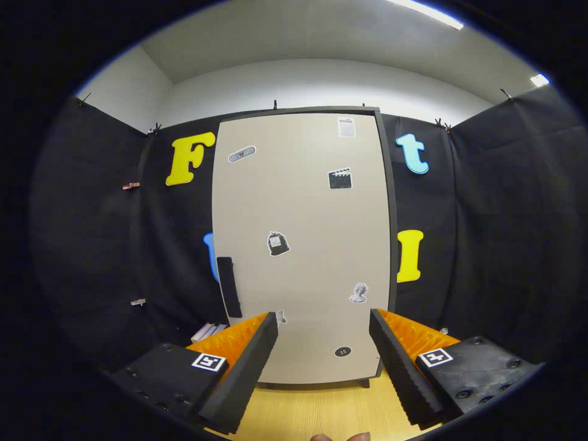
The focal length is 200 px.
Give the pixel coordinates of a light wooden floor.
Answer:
[316,411]

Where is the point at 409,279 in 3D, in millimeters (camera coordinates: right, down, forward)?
(630, 376, 933)

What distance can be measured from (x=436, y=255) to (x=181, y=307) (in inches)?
55.93

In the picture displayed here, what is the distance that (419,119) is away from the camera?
0.98m

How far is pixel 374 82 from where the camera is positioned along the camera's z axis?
991 mm

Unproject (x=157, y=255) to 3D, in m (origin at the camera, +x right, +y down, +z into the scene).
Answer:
(-0.666, 0.177, 0.795)

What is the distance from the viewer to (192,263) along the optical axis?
831 mm

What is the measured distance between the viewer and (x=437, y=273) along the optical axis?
916mm

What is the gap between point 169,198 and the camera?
2.797 ft

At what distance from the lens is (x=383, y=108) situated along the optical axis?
3.266 feet

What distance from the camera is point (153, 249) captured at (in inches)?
31.12

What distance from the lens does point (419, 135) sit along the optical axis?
37.81 inches

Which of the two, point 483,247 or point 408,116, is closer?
point 483,247

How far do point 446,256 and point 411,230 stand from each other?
315 mm

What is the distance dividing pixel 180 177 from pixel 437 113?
5.539 ft

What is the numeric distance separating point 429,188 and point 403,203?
21.5cm

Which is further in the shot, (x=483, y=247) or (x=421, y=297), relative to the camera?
(x=421, y=297)

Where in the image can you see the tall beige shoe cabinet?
[301, 245]
